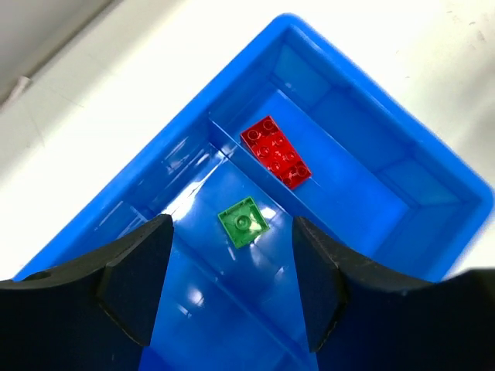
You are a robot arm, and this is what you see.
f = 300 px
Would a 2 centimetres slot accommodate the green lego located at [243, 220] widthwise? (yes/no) No.
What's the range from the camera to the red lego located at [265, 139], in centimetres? 26.1 centimetres.
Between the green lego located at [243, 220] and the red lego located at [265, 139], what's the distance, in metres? 0.072 metres.
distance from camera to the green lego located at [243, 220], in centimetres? 25.1 centimetres.
